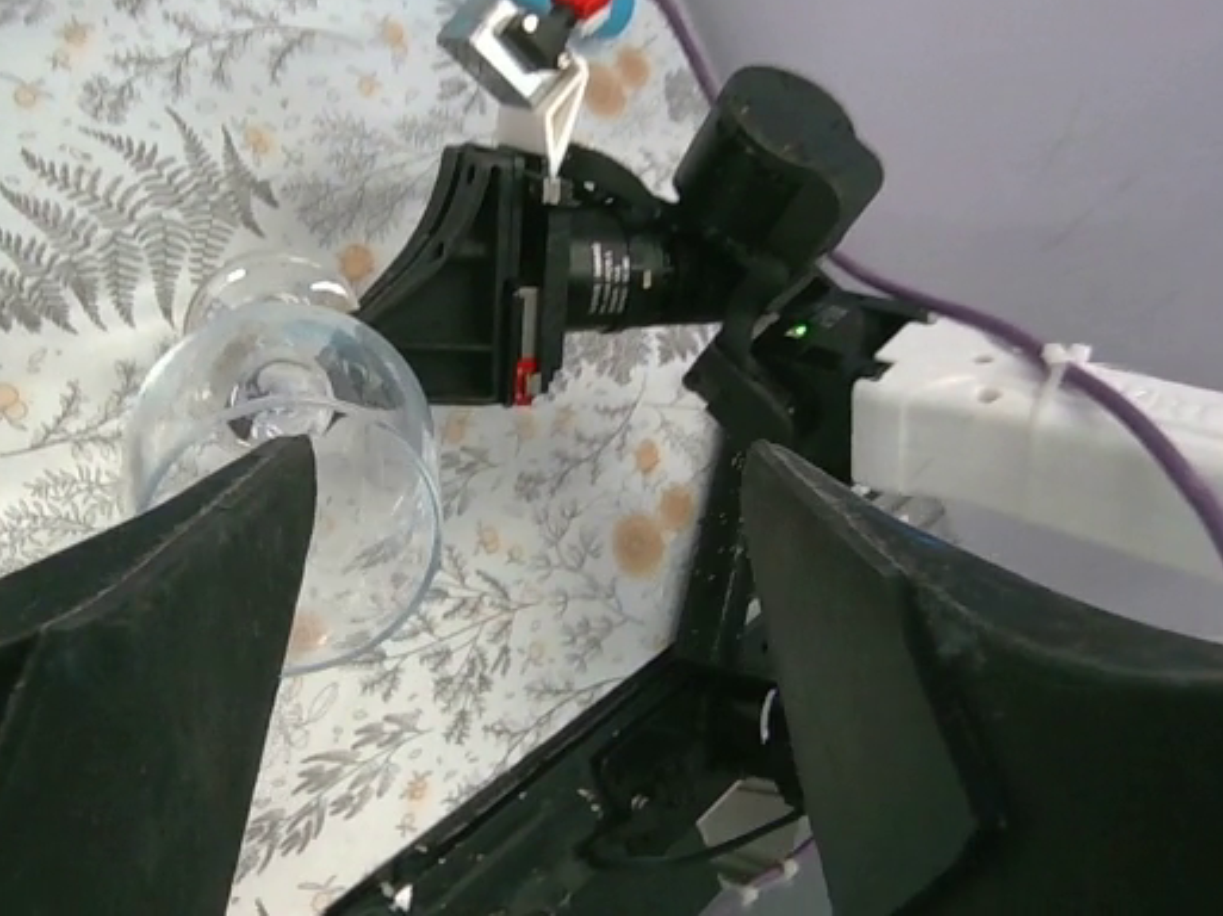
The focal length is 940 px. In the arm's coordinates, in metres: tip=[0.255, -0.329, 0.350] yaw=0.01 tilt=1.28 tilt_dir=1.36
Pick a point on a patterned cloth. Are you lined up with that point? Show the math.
Patterned cloth: pixel (65, 103)
Where the gripper would land if lowered straight down: (85, 589)
Offset right in the picture ~ -0.044 m
Offset up in the picture ~ 0.218 m
Picture right, in the arm's axes = (cos(yaw), sin(yaw)) = (cos(0.01), sin(0.01)) = (1.000, 0.010)
Picture up, in the arm's axes = (-sin(yaw), cos(yaw)) = (-0.010, 1.000)
Move = offset right * picture right + offset up * picture up = -0.044 * (1.000, 0.010) + 0.218 * (-0.010, 1.000) = (-0.046, 0.218) m
Goal = tip + move = (0.255, -0.329) + (-0.046, 0.218) = (0.209, -0.111) m
Distance to move = sqrt((-0.046)**2 + 0.218**2) = 0.223 m
Lined up (within 0.02 m)? 0.223 >= 0.02, so no
